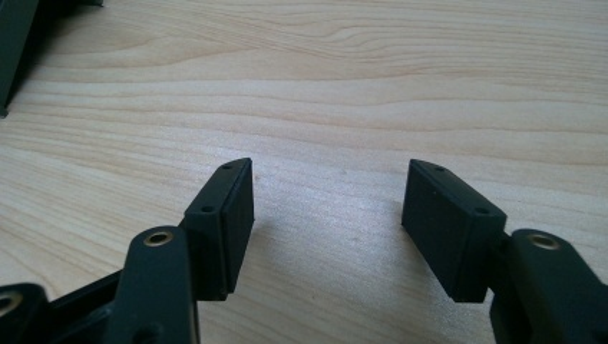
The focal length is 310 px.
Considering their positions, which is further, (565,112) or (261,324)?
(565,112)

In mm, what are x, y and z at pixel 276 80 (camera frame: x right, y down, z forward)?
(-13, -43, 149)

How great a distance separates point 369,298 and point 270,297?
32 millimetres

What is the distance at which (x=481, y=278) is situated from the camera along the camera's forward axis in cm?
7.1

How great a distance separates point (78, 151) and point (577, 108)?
215 mm

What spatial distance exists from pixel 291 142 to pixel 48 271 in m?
0.102

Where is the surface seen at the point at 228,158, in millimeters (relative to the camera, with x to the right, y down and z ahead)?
(-31, -6, 130)

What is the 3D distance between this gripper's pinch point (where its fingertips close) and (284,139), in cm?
3.3

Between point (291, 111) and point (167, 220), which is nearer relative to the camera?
point (167, 220)

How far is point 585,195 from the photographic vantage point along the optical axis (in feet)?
0.367

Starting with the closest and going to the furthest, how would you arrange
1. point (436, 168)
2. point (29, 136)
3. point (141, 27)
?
point (436, 168)
point (29, 136)
point (141, 27)

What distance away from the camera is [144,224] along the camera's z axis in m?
0.118

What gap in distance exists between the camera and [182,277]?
55mm

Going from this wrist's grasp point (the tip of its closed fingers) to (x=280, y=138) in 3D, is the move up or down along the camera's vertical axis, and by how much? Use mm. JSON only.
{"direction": "up", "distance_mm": 21}

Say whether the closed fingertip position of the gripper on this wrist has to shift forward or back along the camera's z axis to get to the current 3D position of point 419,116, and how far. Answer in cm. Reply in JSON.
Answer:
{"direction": "forward", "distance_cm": 2.1}

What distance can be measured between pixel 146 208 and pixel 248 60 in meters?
0.086

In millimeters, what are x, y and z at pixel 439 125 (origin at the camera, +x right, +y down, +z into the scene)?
(57, -19, 131)

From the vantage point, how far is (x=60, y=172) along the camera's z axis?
0.132 metres

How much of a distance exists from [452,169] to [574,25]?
110mm

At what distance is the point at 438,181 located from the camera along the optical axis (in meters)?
0.081

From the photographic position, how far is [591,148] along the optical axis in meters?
0.121

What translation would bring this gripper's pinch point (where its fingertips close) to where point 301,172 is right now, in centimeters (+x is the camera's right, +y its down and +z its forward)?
(-0.9, -0.6, 1.2)

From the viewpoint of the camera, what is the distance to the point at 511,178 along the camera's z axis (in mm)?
117

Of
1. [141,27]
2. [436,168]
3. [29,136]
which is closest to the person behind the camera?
[436,168]

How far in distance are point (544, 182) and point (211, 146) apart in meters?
0.131

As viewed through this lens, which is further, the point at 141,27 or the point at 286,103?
the point at 141,27

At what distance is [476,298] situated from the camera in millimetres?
73
